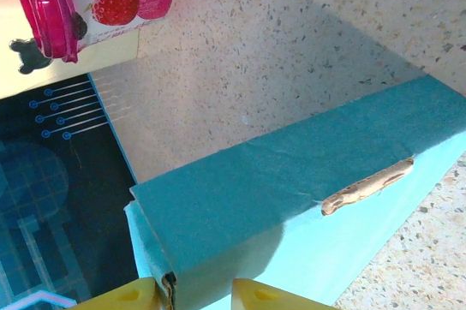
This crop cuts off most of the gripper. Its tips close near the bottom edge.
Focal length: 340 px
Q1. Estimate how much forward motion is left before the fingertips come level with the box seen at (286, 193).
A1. 0.016 m

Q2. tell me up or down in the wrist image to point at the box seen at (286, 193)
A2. up

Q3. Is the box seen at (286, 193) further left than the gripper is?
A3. no

